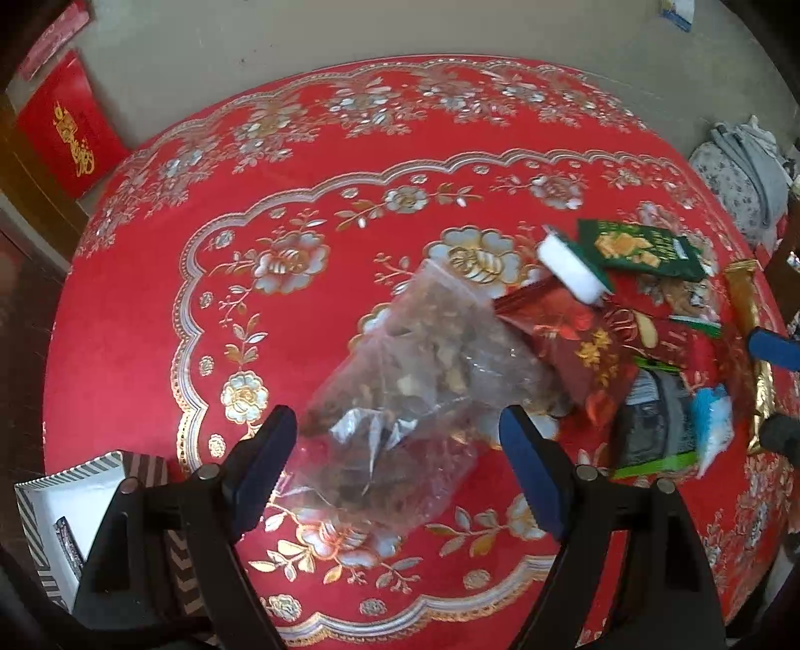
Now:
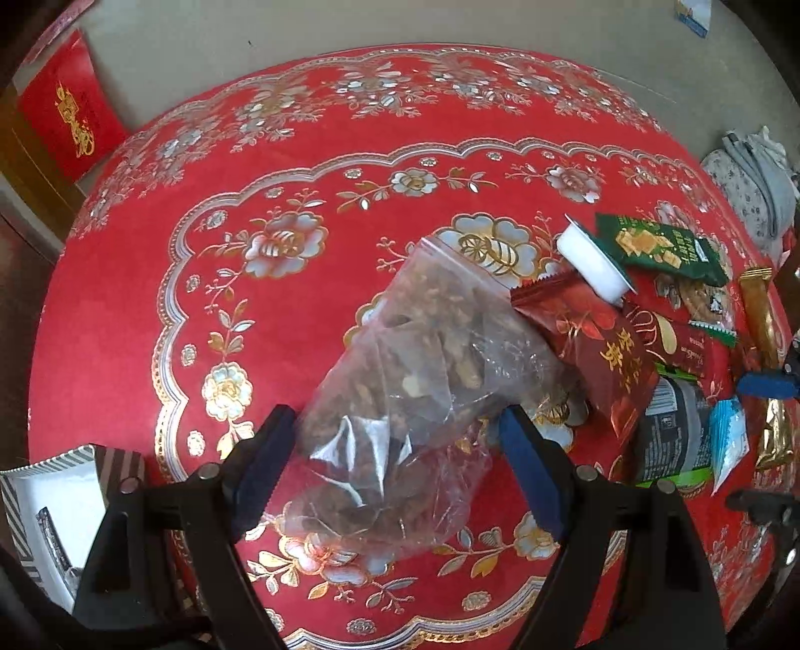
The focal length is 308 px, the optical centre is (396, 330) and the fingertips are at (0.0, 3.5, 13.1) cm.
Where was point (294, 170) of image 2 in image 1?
[295, 191]
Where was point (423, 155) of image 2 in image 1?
[414, 173]
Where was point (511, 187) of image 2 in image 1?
[496, 199]
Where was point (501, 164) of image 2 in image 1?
[487, 177]
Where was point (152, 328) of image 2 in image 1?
[167, 343]
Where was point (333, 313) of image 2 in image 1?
[337, 323]
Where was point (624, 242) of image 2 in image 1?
[603, 246]
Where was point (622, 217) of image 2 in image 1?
[602, 221]
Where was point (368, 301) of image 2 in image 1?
[369, 312]
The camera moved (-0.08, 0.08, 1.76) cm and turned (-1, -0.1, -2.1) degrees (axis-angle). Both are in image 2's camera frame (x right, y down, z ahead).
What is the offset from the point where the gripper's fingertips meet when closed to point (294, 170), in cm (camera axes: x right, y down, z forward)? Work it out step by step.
Same point in image 1: (295, 191)
Lens distortion: too large to triangulate
Estimated depth ≈ 18.0 cm
Right of the camera ≈ -6.9 cm
Down from the camera ≈ -10.8 cm
From the fingertips = (right, down, depth) − fingertips = (-6.9, -10.8, 18.0) − (0.0, 3.5, 13.1) = (-6.9, -14.3, 4.9) cm
Between the fingers? no
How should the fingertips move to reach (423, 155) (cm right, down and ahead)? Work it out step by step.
Same point in image 1: (414, 173)
Lens distortion: too large to triangulate
Estimated depth ≈ 18.4 cm
Right of the camera ≈ 1.8 cm
Down from the camera ≈ -11.8 cm
From the fingertips = (right, down, depth) − fingertips = (1.8, -11.8, 18.4) − (0.0, 3.5, 13.1) = (1.8, -15.3, 5.3) cm
Between the fingers? no
